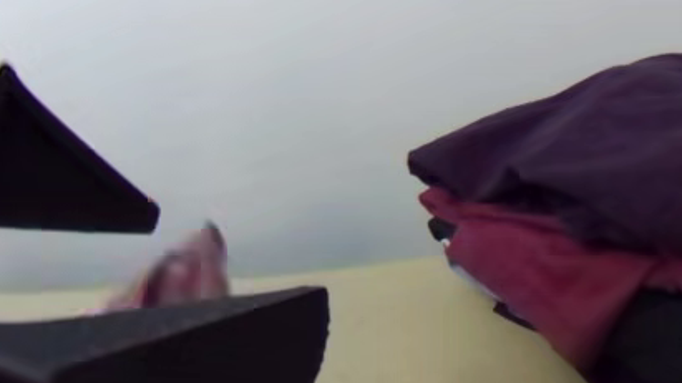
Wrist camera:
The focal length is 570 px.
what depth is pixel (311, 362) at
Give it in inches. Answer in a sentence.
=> The depth is 4.0 inches.
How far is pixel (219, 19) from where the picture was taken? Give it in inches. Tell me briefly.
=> 25.5 inches or so.
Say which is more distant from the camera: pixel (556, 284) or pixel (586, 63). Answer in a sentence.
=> Pixel (586, 63) is more distant.
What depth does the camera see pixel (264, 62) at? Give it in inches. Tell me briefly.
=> Roughly 25.4 inches from the viewpoint.
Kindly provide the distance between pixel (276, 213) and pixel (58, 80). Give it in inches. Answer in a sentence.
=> It's about 15.1 inches.
